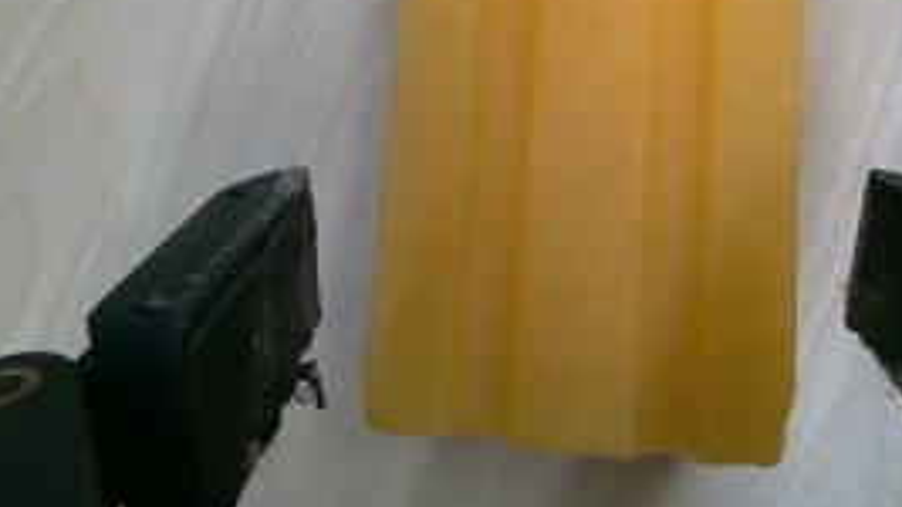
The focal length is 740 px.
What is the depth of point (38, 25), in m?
0.169
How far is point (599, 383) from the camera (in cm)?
11.7
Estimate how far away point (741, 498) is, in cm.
14.3
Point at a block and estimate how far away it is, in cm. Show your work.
Pixel: (589, 150)
Edges: (385, 146), (800, 156)
Apparent size = sqrt((800 - 385)**2 + (156 - 146)**2) = 415 px
Actual size ~ 6.9 cm
Depth = focal length * actual size / apparent size = 740 * 6.9 / 415 = 12.3 cm
